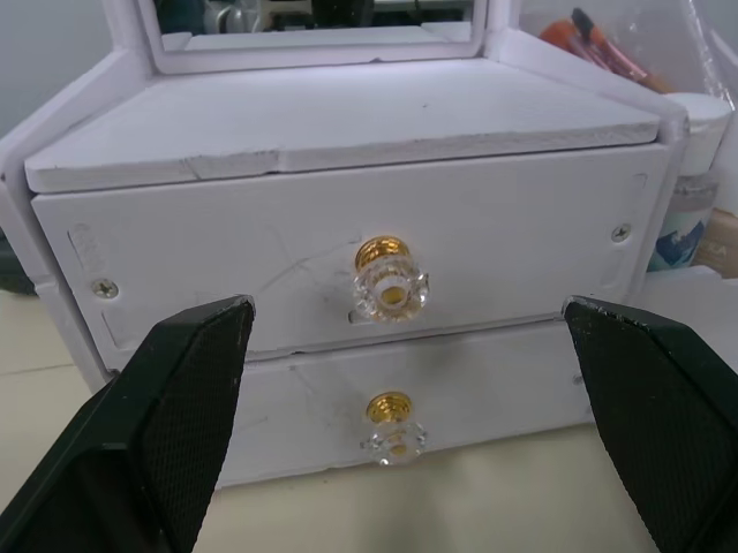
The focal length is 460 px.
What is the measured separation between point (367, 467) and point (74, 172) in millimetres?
142

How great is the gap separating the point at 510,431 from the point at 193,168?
0.14 m

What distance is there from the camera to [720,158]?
0.483ft

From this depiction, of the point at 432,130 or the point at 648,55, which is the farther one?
the point at 648,55

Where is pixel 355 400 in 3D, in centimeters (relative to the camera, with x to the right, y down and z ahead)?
(-0.4, 4.0, 14.4)

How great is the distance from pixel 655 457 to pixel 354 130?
0.295 feet

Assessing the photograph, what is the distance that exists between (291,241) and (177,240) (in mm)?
27

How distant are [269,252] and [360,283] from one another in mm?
23

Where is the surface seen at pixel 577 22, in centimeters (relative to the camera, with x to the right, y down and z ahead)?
(11.8, -14.1, 25.3)

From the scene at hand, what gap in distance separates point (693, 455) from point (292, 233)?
0.09 meters

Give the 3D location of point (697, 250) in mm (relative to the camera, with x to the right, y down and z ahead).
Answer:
(127, -9, 173)

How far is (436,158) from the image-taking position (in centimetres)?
11.0

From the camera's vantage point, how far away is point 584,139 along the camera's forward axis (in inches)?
4.47

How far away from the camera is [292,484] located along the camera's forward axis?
17.3 centimetres

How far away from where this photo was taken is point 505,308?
0.433 feet

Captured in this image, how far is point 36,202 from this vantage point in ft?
0.32

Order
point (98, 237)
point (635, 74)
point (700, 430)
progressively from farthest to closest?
point (635, 74) > point (98, 237) > point (700, 430)

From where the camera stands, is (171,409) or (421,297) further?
(421,297)

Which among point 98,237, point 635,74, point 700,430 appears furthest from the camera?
point 635,74

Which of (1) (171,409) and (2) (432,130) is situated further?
(2) (432,130)

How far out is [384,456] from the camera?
6.13 inches

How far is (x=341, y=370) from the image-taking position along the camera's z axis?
5.36 inches

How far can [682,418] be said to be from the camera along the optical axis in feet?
0.21
